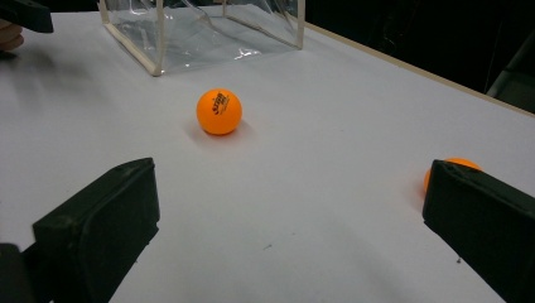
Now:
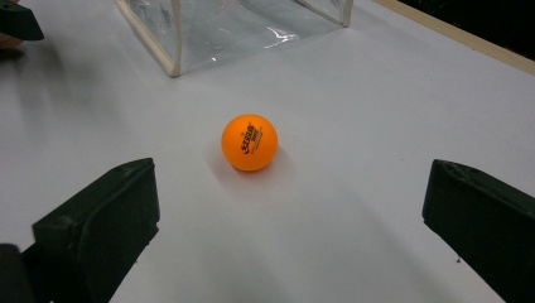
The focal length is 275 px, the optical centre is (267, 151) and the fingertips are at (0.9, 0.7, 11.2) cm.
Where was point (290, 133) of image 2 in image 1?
[253, 113]
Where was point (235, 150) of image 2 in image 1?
[207, 113]
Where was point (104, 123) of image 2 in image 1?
[93, 104]
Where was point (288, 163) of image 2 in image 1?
[250, 132]
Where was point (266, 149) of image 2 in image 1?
[232, 114]
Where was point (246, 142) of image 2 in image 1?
[217, 105]
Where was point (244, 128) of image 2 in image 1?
[214, 95]
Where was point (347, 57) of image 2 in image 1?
[300, 68]
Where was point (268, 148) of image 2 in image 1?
[233, 113]
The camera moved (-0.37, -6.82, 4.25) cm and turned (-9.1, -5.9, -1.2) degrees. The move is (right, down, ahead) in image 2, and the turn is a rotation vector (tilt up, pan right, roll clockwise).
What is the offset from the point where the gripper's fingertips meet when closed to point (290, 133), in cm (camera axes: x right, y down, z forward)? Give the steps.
Same point in image 1: (253, 113)
Lens distortion: small
Corrected for the turn = (253, 113) rotated by (9.1, 5.9, 1.2) degrees = (283, 67)
Disparity in y = 67 − 133 = -66 px
Pixels from centre = 67 − 151 = -84 px
Depth = (focal length × move down − pixels from centre × move ahead) / disparity = (275 × (-6.82) − (-84) × 4.25) / (-66) = (-1875.5 − (-357)) / (-66) = -1518.5 / (-66) = 23.0 cm
Right of the camera = (x − centre x) × depth / focal length = (290 − 267) × 23.0 / 275 = 1.9 cm
Down from the camera = (y − centre y) × depth / focal length = (133 − 151) × 23.0 / 275 = -1.5 cm
Offset = (right, down, depth) − fingertips = (1.9, -1.5, 23.0) − (0.9, 0.7, 11.2) = (1.0, -2.2, 11.8) cm
Would closing now pinch that exact spot? no
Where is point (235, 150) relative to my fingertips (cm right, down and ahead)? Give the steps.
Same point in image 1: (207, 113)
Lens distortion: small
Corrected for the turn = (207, 113) rotated by (9.1, 5.9, 1.2) degrees = (236, 67)
Disparity in y = 67 − 150 = -83 px
Pixels from centre = 67 − 151 = -84 px
Depth = (focal length × move down − pixels from centre × move ahead) / disparity = (275 × (-6.82) − (-84) × 4.25) / (-83) = (-1875.5 − (-357)) / (-83) = -1518.5 / (-83) = 18.3 cm
Right of the camera = (x − centre x) × depth / focal length = (235 − 267) × 18.3 / 275 = -2.1 cm
Down from the camera = (y − centre y) × depth / focal length = (150 − 151) × 18.3 / 275 = -0.1 cm
Offset = (right, down, depth) − fingertips = (-2.1, -0.1, 18.3) − (0.9, 0.7, 11.2) = (-3.0, -0.8, 7.1) cm
Would closing now pinch that exact spot? no
